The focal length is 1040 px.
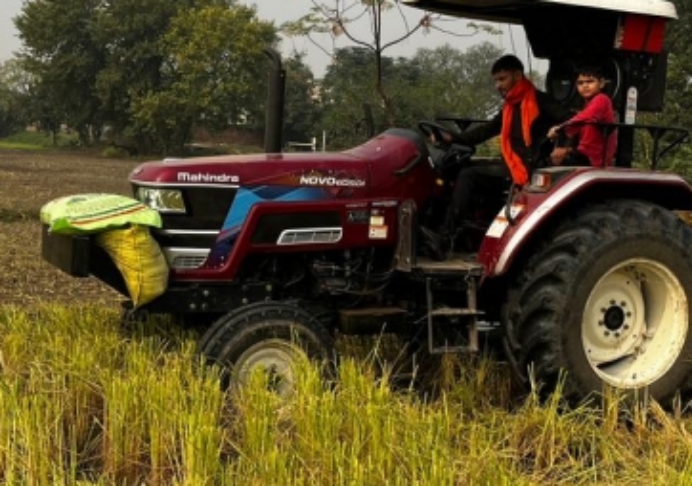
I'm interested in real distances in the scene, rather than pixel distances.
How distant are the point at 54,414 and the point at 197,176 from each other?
1467 millimetres

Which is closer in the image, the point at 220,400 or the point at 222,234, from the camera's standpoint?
the point at 220,400

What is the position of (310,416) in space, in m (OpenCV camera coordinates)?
(-0.13, 0.64, 3.83)

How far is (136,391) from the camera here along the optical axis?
4183 millimetres

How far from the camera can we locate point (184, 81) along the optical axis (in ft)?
167

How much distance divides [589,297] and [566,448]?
0.96m

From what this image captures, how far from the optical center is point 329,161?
5329mm

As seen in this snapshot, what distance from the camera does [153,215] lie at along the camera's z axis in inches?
197

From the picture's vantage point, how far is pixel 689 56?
98.2 ft

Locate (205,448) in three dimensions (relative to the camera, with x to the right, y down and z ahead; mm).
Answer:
(-454, 667, 3395)

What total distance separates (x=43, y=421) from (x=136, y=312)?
5.25ft

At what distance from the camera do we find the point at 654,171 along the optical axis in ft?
17.6

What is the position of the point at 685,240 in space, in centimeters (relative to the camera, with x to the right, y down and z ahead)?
(170, -1, 514)

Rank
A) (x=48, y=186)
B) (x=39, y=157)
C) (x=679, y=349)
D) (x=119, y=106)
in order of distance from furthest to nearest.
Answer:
(x=119, y=106) > (x=39, y=157) > (x=48, y=186) > (x=679, y=349)

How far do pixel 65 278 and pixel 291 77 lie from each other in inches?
1450

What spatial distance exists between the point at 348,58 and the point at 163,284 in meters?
29.2

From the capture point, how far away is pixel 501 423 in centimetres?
461

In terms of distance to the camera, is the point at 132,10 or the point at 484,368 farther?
the point at 132,10

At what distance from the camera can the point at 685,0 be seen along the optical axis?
32.6 m

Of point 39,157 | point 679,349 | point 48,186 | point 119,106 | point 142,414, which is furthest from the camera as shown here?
point 119,106

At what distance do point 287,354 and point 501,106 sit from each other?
6.18ft

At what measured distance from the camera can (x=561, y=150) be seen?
211 inches

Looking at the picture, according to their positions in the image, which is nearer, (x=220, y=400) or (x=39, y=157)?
(x=220, y=400)
